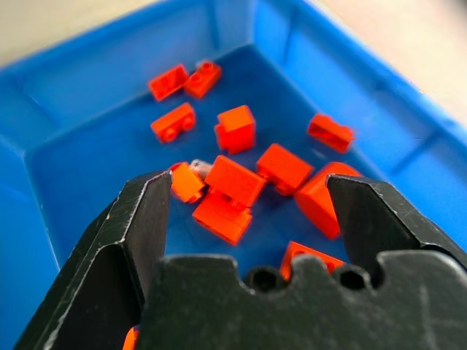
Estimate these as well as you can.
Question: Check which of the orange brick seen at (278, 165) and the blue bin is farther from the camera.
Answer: The blue bin

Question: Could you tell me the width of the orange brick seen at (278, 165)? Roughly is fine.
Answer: 0.03 metres

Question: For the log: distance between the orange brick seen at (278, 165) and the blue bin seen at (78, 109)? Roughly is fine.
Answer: 0.16 metres

